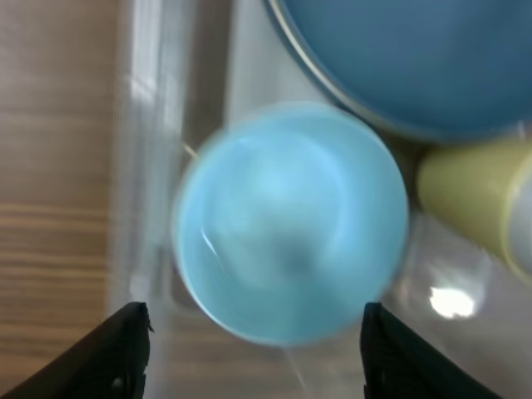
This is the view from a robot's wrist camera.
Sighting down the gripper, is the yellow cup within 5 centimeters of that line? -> no
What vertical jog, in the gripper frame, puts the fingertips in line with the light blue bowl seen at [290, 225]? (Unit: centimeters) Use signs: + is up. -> -5.8
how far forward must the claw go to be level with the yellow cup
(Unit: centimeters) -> 12.3
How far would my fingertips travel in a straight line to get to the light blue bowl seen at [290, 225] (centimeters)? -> 14.9
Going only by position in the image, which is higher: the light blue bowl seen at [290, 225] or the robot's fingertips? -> the light blue bowl seen at [290, 225]
